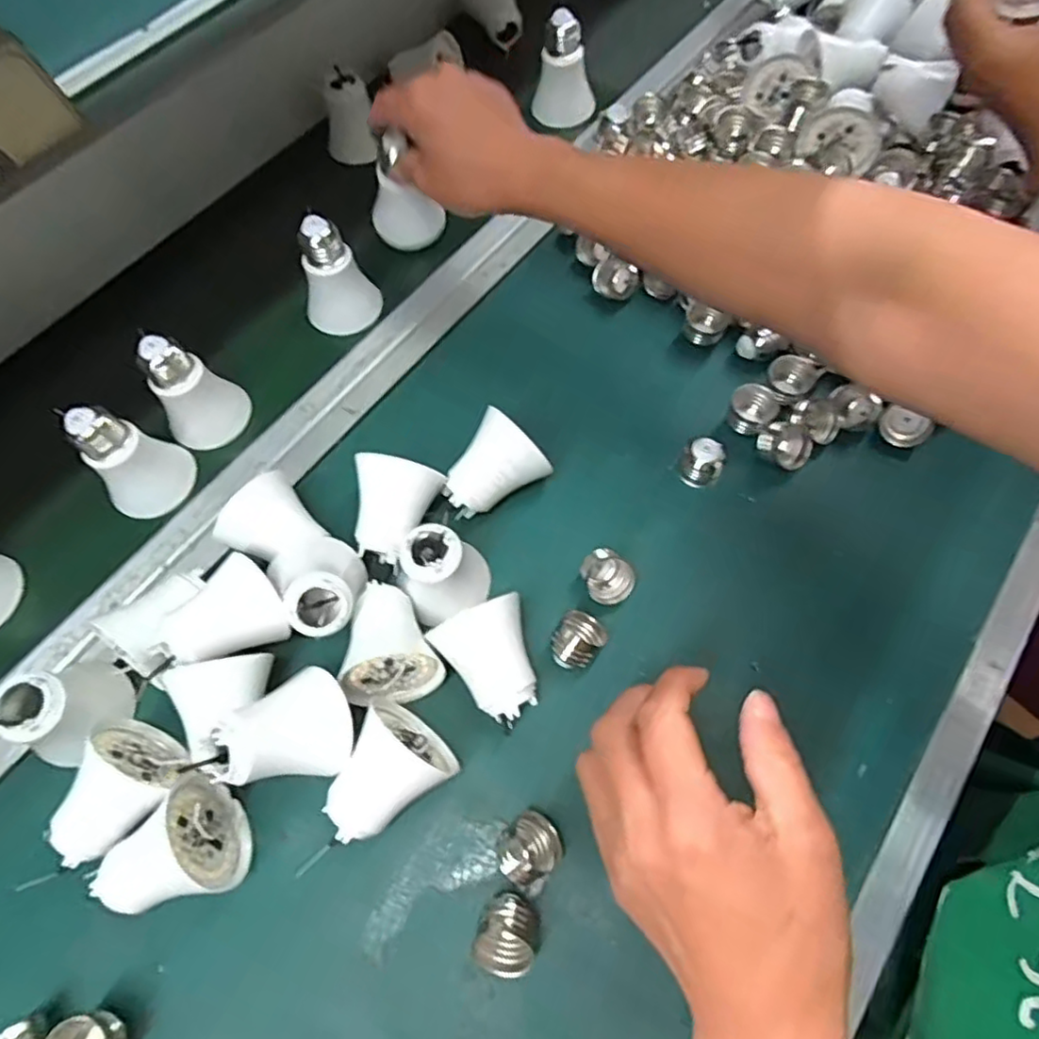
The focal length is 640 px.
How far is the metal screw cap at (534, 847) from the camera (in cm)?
30.1
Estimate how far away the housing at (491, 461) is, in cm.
37.1
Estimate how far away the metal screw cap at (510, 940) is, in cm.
28.5
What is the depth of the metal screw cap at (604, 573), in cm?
35.9
